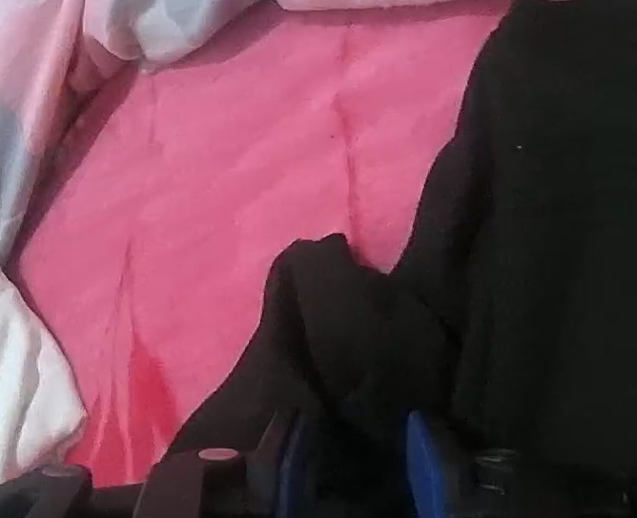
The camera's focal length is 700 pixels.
Looking through the camera, point <355, 136> is about 22.4 cm away.
The camera's distance to point <109, 167> comes out to 36.5 cm.
Along the camera's viewing axis, point <602, 33> is 14.8 cm out.
From the lens, point <458, 206> is about 16.3 cm away.
The image puts point <73, 479> at a depth of 8.5 cm.
Point <35, 124> has a depth from the camera of 37.6 cm.
